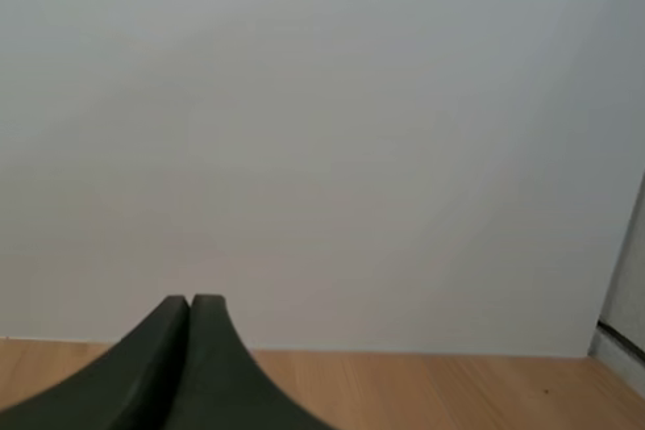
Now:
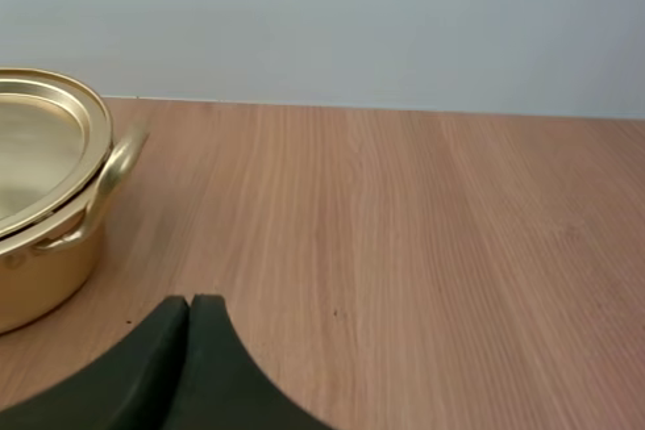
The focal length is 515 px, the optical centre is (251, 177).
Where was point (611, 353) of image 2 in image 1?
out of view
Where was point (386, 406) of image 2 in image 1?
out of view
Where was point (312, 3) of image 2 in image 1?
[175, 263]
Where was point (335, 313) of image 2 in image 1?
out of view
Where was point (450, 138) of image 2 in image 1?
[301, 386]
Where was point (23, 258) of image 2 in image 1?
out of view
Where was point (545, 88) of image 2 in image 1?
[379, 332]
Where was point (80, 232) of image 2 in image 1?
out of view
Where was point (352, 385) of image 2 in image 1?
out of view
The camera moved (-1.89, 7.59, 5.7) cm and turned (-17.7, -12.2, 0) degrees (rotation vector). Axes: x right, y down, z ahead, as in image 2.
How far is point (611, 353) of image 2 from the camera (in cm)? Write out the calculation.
In image 1: out of view, so can't triangulate
Estimated depth ≈ 26.0 cm
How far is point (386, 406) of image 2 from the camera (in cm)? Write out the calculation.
In image 1: out of view, so can't triangulate
Estimated depth ≈ 23.9 cm
